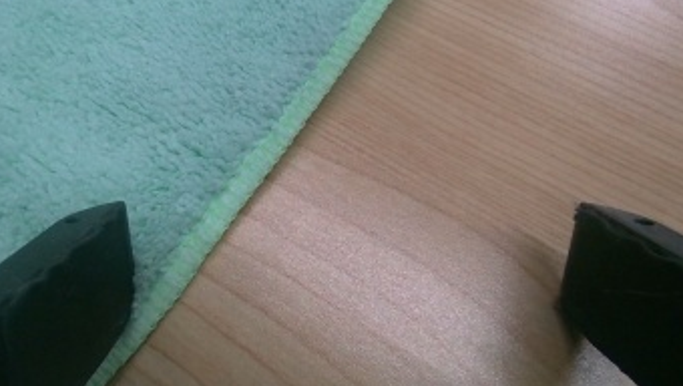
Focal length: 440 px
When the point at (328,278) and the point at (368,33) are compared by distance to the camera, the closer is the point at (328,278).
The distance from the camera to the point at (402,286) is 0.099 m.
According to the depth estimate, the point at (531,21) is 0.133 m from the camera.
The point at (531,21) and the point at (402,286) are 0.090 m apart.
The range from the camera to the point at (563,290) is 0.098 m.
